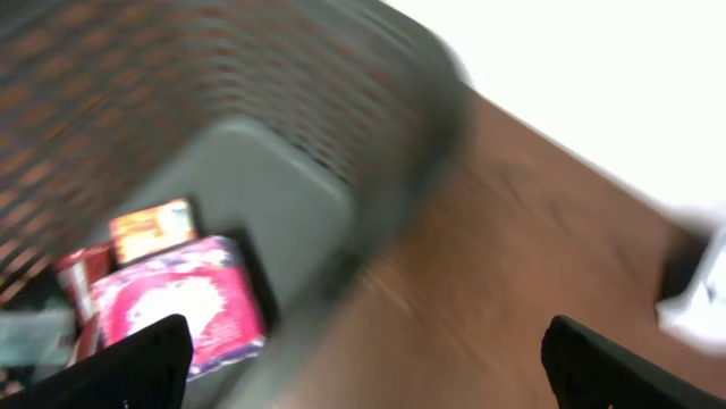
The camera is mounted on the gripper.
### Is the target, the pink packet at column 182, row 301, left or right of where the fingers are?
Easy: left.

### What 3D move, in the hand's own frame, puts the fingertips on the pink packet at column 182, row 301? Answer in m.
In the end effector's own frame, reaching the pink packet at column 182, row 301 takes a move of 0.174 m left, 0.163 m down and 0.200 m forward.

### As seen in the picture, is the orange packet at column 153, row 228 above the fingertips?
Yes.

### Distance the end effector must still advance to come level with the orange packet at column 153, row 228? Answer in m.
Something like 0.270 m.

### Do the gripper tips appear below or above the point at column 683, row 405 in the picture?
The gripper tips appear above the point at column 683, row 405 in the picture.

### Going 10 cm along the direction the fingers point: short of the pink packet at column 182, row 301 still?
Yes

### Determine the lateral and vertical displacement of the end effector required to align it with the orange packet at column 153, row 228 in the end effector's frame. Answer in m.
In gripper coordinates, pointing the fingers straight at the orange packet at column 153, row 228 calls for a shift of 0.228 m left and 0.124 m down.

